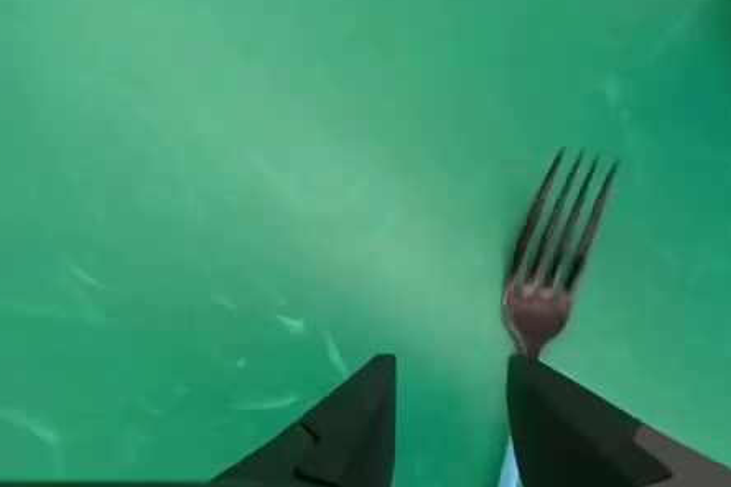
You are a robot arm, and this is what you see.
horizontal and vertical fingertip correction for the fork seen at (x=544, y=277): 0.031 metres to the right, 0.002 metres up
